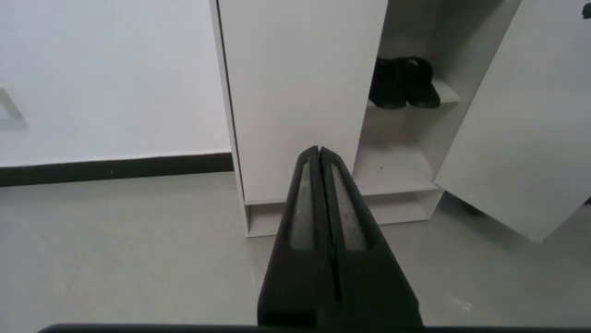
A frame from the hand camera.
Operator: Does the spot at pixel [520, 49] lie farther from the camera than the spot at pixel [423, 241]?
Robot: No
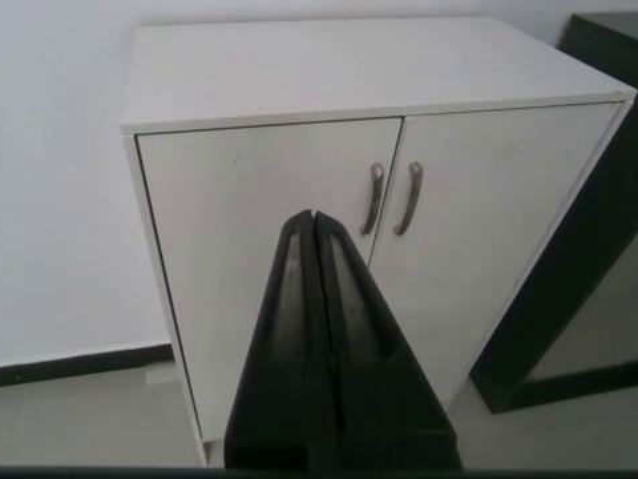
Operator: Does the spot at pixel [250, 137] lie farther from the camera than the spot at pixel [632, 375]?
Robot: No
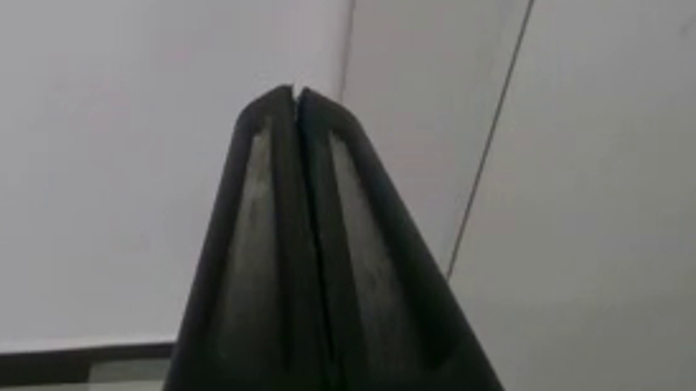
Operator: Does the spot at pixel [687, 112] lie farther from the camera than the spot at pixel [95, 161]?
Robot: No
